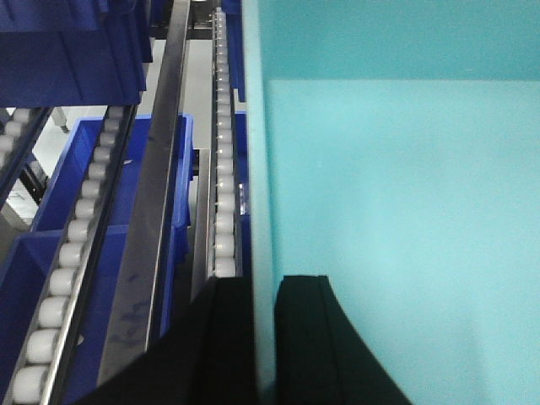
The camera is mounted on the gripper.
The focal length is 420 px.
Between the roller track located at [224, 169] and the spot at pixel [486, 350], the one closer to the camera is the spot at pixel [486, 350].
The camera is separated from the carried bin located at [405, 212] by 8.1 in.
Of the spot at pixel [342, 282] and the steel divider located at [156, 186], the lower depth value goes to the spot at pixel [342, 282].
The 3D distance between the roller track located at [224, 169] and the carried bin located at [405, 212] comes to 16.3 in.
